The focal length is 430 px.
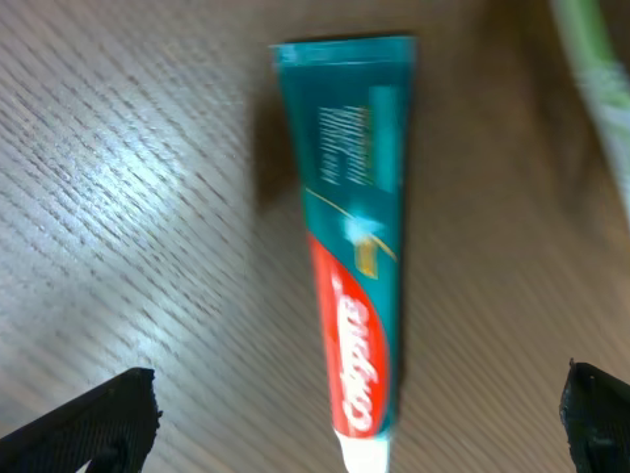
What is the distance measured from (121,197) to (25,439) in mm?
77

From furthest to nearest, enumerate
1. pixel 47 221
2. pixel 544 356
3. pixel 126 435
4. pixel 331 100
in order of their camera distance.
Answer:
1. pixel 544 356
2. pixel 47 221
3. pixel 331 100
4. pixel 126 435

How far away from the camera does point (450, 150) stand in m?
0.126

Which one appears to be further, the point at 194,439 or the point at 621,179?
the point at 194,439

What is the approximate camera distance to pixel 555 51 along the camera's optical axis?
0.116 meters

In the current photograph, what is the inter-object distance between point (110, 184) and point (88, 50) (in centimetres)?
3.6

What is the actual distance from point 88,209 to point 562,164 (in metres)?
0.146

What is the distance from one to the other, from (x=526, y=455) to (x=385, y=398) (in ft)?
0.298

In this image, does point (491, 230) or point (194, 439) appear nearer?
point (491, 230)

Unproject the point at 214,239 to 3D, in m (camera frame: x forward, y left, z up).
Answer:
(0.136, 0.031, -0.001)

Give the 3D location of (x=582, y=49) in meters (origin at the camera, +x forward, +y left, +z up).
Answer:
(0.115, -0.077, 0.054)

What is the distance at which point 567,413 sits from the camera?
90 mm

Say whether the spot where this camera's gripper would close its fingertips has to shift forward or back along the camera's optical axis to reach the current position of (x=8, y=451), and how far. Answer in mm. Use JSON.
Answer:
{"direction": "back", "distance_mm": 31}

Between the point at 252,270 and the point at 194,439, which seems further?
the point at 194,439

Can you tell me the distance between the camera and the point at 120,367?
0.154m

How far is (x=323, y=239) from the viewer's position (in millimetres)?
123

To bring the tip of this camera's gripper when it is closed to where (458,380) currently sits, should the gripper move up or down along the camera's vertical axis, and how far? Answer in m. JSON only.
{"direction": "down", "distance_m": 0.022}

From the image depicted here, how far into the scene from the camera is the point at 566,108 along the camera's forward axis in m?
0.122

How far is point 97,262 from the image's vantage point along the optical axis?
0.138 meters

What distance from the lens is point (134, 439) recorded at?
9.0cm

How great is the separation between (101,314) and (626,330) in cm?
19.1

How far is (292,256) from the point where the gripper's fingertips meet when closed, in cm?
5.4

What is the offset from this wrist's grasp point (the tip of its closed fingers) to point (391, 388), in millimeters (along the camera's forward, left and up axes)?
(45, -19, -17)

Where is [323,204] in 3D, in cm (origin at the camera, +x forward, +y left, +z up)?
(11.9, -0.3, 0.9)

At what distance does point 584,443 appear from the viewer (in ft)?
0.269

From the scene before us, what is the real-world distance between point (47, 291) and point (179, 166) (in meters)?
0.061

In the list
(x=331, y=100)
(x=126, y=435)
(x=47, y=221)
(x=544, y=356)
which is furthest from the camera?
(x=544, y=356)
